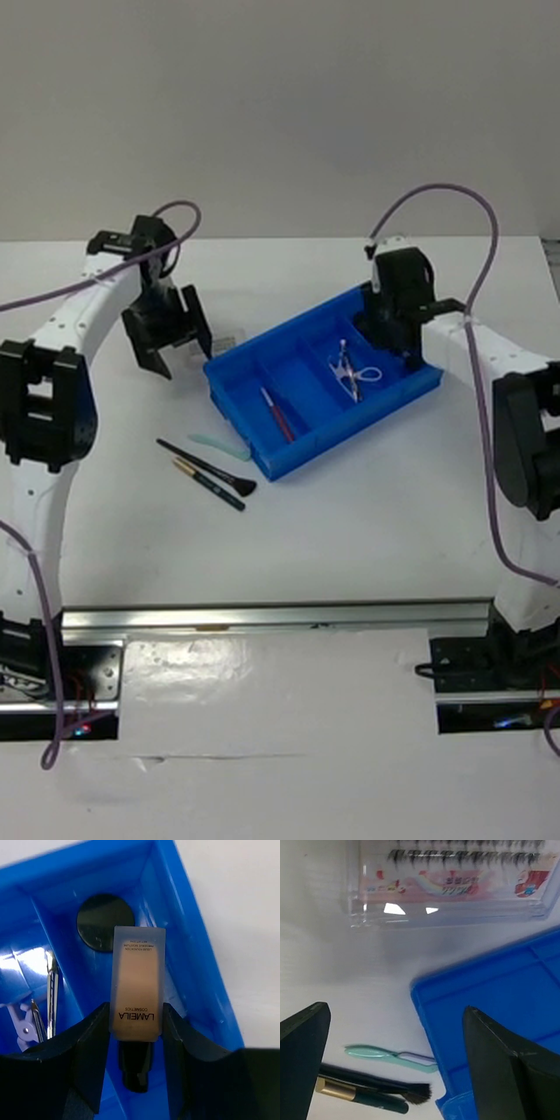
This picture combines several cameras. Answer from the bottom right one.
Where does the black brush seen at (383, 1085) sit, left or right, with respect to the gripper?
left
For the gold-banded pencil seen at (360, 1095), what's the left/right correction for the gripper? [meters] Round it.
0.04 to the left
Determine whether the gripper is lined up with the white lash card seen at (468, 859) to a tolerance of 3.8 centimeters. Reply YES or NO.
NO.
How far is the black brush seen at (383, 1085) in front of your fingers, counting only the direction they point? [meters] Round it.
0.02
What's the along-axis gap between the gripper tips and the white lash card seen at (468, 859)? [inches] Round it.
2
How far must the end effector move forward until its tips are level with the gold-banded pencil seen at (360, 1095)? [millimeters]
14
